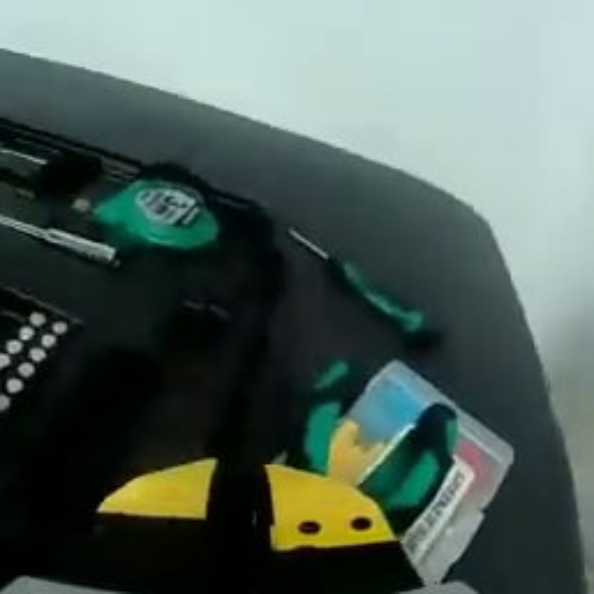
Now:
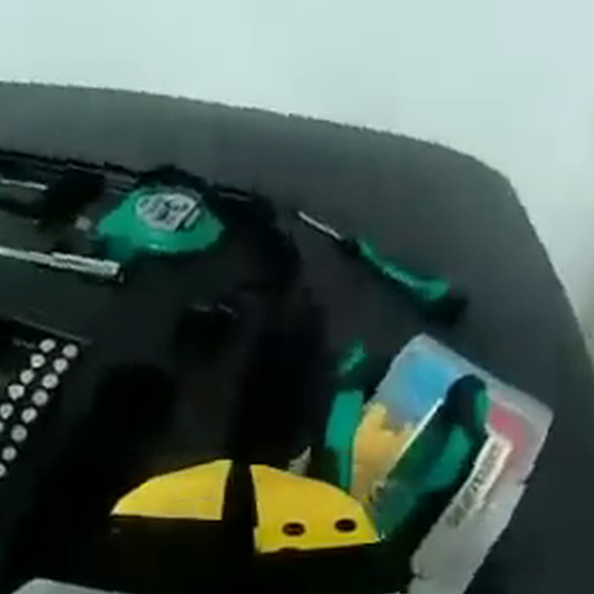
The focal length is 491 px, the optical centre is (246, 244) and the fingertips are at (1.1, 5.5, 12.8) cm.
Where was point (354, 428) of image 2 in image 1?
[329, 441]
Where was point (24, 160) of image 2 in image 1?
[26, 133]
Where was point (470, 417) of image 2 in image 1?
[440, 443]
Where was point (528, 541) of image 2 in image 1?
[482, 570]
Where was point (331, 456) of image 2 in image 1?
[307, 463]
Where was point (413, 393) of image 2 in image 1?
[384, 415]
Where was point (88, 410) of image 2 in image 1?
[74, 389]
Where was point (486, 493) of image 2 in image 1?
[447, 517]
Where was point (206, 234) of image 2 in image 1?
[203, 233]
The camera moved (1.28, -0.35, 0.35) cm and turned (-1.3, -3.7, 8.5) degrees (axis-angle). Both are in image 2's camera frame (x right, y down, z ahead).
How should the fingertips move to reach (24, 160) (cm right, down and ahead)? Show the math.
Match in image 1: (26, 133)
Lens distortion: large, but it mostly cancels out here
Corrected for the turn = (26, 133) rotated by (1.3, 3.7, -8.5) degrees = (48, 155)
Parallax in x = 48 − 24 = 24 px
Pixels from centre = 48 − 246 = -198 px
Depth = (focal length × move right − pixels from centre × move ahead) / parallax = (491 × 1.28 − (-198) × 0.35) / 24 = (628.48 − (-69.3)) / 24 = 697.78 / 24 = 29.1 cm
Right of the camera ≈ -14.3 cm
Down from the camera ≈ -5.4 cm
Offset = (right, down, depth) − fingertips = (-14.3, -5.4, 29.1) − (1.1, 5.5, 12.8) = (-15.4, -10.9, 16.3) cm
Between the fingers? no
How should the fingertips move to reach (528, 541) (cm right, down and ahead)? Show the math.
Match in image 1: (482, 570)
Lens distortion: large, but it mostly cancels out here
Corrected for the turn = (482, 570) rotated by (1.3, 3.7, -8.5) degrees = (565, 524)
Parallax in x = 565 − 528 = 37 px
Pixels from centre = 565 − 246 = 319 px
Depth = (focal length × move right − pixels from centre × move ahead) / parallax = (491 × 1.28 − 319 × 0.35) / 37 = (628.48 − 111.65) / 37 = 516.83 / 37 = 14.0 cm
Right of the camera ≈ 10.9 cm
Down from the camera ≈ 11.5 cm
Offset = (right, down, depth) − fingertips = (10.9, 11.5, 14.0) − (1.1, 5.5, 12.8) = (9.8, 6.0, 1.2) cm
Between the fingers? no
